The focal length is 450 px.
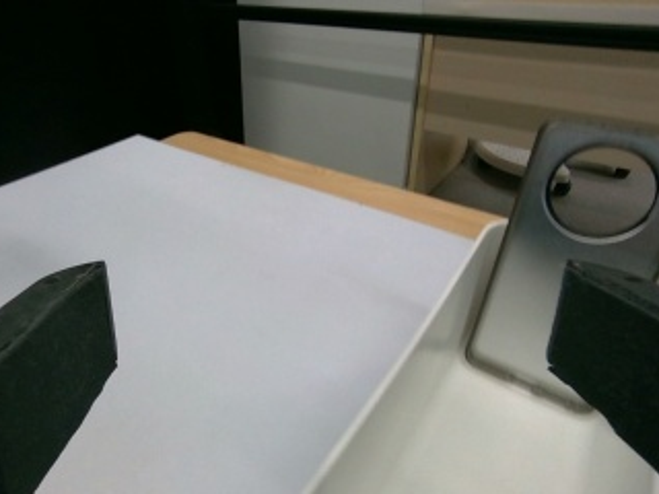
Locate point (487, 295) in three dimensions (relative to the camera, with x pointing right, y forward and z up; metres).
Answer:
(0.103, 0.306, -0.032)

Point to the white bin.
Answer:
[410, 412]

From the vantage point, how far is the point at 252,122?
190.2cm

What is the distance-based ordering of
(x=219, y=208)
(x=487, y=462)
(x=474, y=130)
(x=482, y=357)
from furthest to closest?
(x=474, y=130) > (x=219, y=208) > (x=482, y=357) > (x=487, y=462)

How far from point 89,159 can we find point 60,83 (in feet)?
2.155

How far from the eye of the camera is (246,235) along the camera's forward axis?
44.9 cm

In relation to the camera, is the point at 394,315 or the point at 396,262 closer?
the point at 394,315

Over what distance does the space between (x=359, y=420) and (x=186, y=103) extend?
1517mm

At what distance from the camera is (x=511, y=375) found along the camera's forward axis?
306mm

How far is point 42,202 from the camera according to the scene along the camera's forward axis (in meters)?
0.503

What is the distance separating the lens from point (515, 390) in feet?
0.981

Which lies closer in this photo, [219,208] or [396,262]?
[396,262]

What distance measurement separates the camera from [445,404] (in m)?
0.287

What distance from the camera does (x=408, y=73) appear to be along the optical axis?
57.81 inches

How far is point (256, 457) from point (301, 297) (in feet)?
0.472

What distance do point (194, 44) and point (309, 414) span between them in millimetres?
1434

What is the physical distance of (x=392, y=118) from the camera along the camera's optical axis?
1.572 m

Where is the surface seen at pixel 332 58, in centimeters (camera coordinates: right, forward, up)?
(0.8, 157.4, 66.2)
